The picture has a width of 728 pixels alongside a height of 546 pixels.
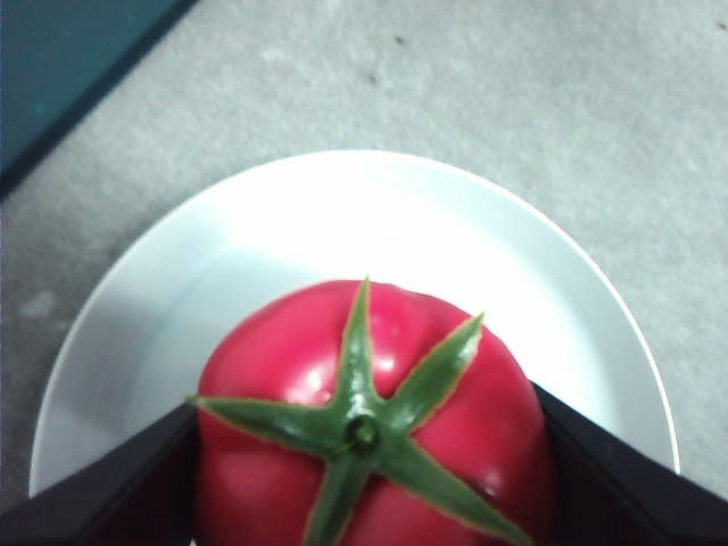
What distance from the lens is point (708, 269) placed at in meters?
0.212

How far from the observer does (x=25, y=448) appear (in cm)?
15.5

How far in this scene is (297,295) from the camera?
4.36 inches

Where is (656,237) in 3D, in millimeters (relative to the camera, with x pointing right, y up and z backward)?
(116, 15, -213)

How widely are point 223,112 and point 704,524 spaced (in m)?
0.193

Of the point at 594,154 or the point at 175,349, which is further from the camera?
the point at 594,154

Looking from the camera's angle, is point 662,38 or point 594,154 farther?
point 662,38

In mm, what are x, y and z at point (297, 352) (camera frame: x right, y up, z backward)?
(-14, -15, -98)

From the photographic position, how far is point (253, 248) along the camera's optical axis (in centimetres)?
17.9

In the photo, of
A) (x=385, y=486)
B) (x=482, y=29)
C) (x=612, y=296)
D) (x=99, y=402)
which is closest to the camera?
(x=385, y=486)

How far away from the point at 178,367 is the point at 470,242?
0.109m

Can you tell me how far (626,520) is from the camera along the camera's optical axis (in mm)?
78

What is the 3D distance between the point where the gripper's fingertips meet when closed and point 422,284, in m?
0.070

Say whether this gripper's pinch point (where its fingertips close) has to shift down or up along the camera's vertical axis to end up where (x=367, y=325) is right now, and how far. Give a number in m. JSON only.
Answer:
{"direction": "up", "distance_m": 0.020}

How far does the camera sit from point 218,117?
20.0 centimetres

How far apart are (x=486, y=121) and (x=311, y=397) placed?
0.530 feet

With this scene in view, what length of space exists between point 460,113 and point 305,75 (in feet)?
0.216

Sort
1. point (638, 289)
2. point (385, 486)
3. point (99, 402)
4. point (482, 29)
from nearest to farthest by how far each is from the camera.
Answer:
point (385, 486), point (99, 402), point (638, 289), point (482, 29)

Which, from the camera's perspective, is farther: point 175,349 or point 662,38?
point 662,38

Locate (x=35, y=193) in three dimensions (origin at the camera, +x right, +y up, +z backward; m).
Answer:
(-0.117, 0.028, -0.180)

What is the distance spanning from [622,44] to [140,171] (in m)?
0.220

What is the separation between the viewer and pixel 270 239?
18.1cm

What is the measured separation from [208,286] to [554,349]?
0.402 ft

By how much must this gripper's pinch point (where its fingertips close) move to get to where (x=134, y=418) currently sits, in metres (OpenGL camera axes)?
(-0.073, -0.014, -0.034)

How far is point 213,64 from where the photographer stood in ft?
0.679

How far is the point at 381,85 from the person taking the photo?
0.707 feet

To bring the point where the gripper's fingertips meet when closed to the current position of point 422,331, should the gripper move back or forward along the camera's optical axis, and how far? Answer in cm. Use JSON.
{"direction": "back", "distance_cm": 2.0}
